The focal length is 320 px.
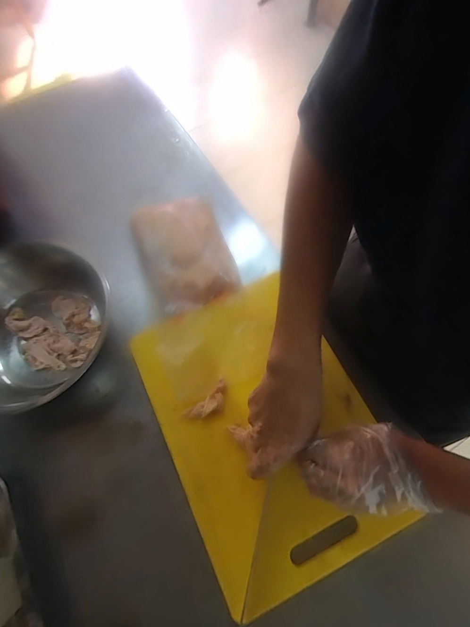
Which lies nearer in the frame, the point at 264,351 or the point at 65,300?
the point at 264,351

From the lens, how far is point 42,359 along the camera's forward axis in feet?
1.460

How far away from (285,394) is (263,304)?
17.0cm

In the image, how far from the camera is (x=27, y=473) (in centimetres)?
38.6

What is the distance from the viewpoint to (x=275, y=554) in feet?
1.131

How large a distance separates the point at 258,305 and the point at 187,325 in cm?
10.5

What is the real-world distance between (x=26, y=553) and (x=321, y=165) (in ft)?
1.754

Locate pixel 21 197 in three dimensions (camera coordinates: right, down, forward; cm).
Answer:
(-48.6, -26.5, 71.9)

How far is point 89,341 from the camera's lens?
0.455 metres

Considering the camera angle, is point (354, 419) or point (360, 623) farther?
point (360, 623)

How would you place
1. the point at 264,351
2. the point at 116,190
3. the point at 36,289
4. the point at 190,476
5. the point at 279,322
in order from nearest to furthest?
1. the point at 279,322
2. the point at 190,476
3. the point at 264,351
4. the point at 36,289
5. the point at 116,190

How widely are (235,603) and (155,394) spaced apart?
234mm

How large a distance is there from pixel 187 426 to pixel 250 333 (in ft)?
0.476

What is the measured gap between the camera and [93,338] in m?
0.456

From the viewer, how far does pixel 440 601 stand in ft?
1.559

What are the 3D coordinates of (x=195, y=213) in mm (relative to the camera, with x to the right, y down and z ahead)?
(-61, -154, 484)

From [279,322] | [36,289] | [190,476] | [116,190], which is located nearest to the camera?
[279,322]

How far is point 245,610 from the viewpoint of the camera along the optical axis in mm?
325

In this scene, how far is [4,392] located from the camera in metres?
0.385

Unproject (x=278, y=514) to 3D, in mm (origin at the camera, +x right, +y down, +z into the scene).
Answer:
(50, 228, 358)

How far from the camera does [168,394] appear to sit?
1.303 ft

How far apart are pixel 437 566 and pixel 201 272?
0.579 meters

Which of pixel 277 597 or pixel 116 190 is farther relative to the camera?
pixel 116 190
